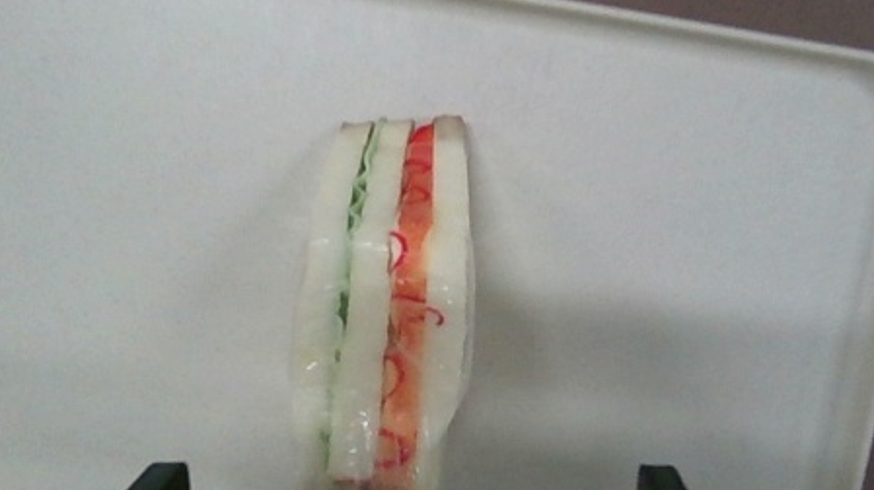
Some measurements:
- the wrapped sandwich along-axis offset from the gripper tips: 0.052 meters
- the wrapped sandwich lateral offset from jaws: Left: 0.013 meters
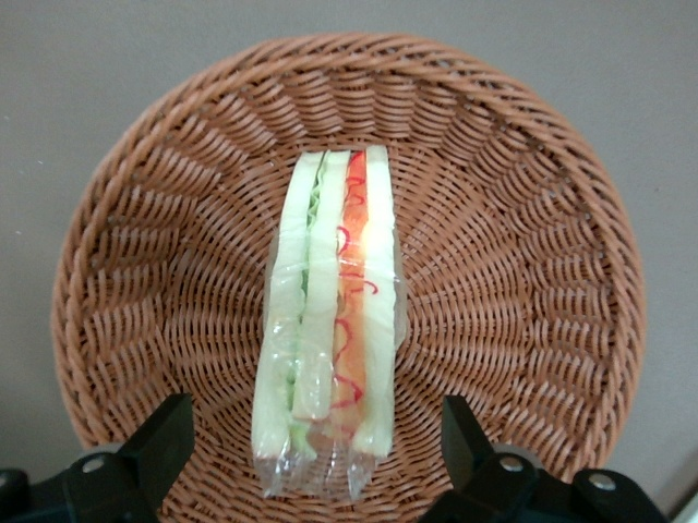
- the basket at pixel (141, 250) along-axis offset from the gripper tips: 0.069 meters
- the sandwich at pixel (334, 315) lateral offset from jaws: Right: 0.006 meters
